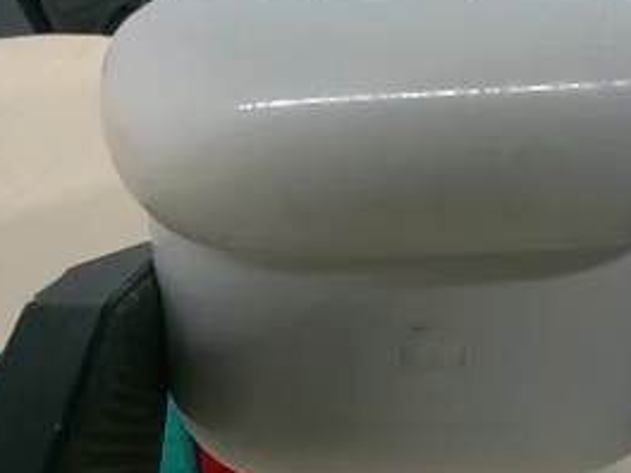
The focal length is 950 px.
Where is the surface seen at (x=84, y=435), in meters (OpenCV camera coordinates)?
(-0.017, 0.014, 0.069)

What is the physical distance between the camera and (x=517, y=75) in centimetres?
7.2

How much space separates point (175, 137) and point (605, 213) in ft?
0.11

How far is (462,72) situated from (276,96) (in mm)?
15

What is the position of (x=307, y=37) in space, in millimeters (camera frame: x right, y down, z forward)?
(-1, -16, 76)

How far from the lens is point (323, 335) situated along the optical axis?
8.2 centimetres

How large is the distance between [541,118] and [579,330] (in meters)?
0.02

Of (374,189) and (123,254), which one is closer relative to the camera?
(374,189)

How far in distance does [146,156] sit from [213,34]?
0.01 m

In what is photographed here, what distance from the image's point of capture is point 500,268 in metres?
0.08

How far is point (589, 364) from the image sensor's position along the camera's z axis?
8.3 cm

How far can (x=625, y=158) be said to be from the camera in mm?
72

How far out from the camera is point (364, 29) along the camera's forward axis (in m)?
0.07

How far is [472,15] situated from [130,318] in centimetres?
3.8

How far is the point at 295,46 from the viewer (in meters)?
0.07

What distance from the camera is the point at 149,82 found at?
0.08 m

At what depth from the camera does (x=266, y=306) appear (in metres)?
0.08

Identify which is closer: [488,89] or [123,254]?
[488,89]

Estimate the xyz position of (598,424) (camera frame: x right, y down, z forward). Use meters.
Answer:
(0.026, 0.017, 0.086)
